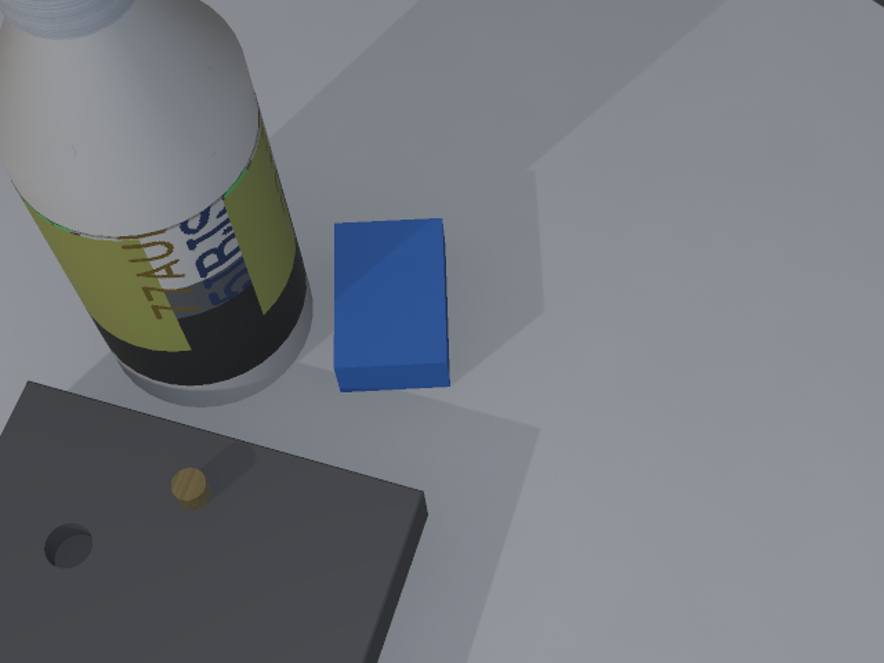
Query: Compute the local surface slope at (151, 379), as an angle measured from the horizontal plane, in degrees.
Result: 89 deg
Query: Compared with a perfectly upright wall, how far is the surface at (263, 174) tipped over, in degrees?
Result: 0 deg
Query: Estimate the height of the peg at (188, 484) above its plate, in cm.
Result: 0.7 cm
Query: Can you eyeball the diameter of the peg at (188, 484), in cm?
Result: 0.9 cm
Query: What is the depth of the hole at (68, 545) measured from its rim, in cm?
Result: 0.9 cm
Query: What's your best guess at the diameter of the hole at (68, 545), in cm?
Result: 1.2 cm
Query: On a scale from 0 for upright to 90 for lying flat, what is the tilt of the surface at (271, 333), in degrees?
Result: 0 deg
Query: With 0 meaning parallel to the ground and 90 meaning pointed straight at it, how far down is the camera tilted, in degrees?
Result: 63 deg
